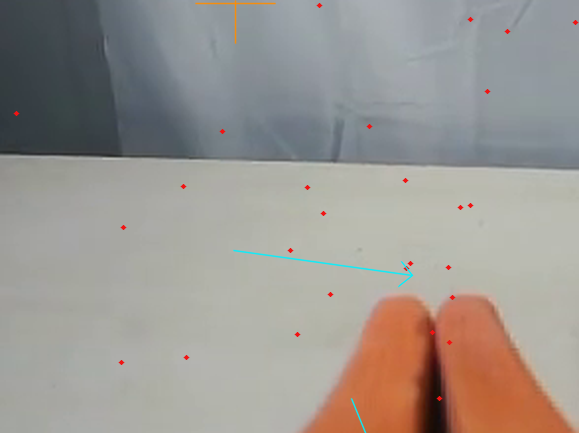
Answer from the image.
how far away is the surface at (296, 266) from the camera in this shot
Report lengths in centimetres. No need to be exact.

Around 59 cm

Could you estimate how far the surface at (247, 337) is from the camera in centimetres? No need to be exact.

Around 53 cm

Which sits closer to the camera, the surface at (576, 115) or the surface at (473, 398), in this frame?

The surface at (473, 398)

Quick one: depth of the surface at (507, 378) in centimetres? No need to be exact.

Around 9 cm

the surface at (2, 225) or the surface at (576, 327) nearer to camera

The surface at (576, 327)

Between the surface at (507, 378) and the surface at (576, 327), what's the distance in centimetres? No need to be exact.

Around 44 cm

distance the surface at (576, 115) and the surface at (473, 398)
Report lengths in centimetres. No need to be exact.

Around 67 cm

